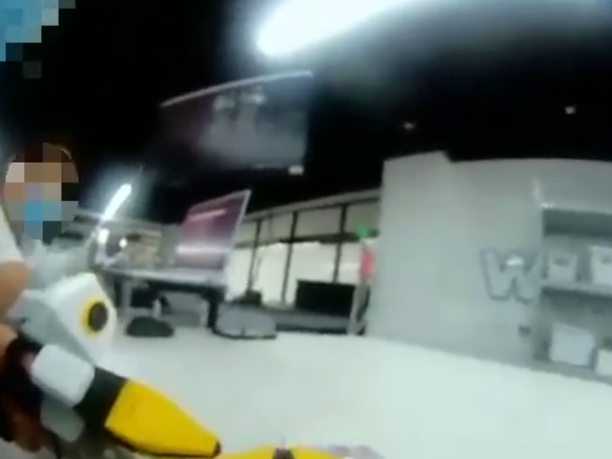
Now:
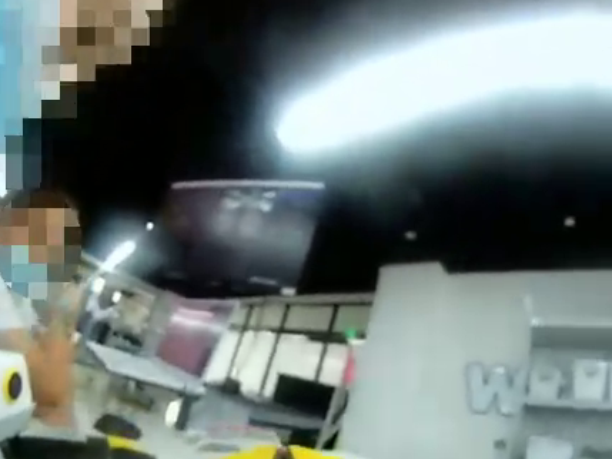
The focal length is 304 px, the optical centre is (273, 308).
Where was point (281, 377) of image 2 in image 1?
[300, 283]
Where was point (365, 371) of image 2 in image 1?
[383, 265]
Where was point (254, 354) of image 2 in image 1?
[270, 266]
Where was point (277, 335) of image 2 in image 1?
[289, 245]
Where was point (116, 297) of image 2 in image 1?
[122, 243]
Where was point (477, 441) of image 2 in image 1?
[501, 326]
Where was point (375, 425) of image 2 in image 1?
[400, 318]
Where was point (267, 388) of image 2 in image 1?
[288, 295]
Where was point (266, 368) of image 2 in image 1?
[284, 277]
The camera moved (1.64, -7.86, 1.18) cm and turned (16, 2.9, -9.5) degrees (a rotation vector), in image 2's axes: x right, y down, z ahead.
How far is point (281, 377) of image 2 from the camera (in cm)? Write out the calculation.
In image 1: (300, 283)
Lens distortion: small
With the camera's turn undone = (300, 283) rotated by (-16, -2.9, 9.5) degrees = (282, 372)
Shift in y = 372 - 377 = -5 px, too small to triangulate
Depth ≈ 408.6 cm
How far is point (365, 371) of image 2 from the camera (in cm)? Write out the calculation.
In image 1: (383, 265)
Lens distortion: small
With the camera's turn undone = (383, 265) rotated by (-16, -2.9, 9.5) degrees = (365, 367)
Shift in y = 367 - 371 = -4 px, too small to triangulate
Depth ≈ 294.1 cm
